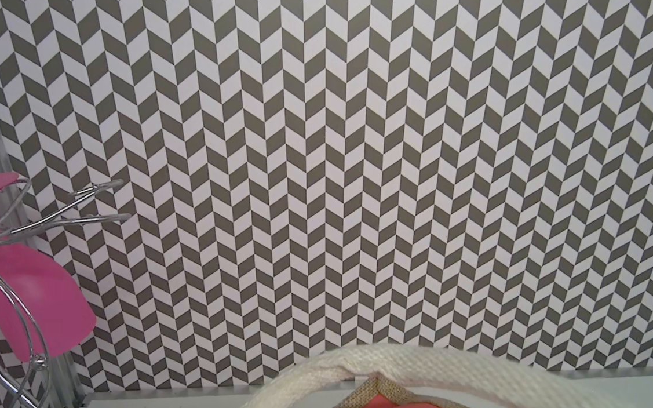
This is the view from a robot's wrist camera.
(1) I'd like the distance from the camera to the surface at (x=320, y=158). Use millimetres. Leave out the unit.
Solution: 493
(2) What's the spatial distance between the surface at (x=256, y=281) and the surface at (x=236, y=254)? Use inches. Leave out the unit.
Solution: 1.9
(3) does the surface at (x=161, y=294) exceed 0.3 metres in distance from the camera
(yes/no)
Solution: Yes
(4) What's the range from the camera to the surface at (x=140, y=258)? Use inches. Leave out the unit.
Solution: 19.7
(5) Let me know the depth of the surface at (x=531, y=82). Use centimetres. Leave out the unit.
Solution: 49.5
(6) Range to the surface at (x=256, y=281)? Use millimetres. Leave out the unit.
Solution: 531
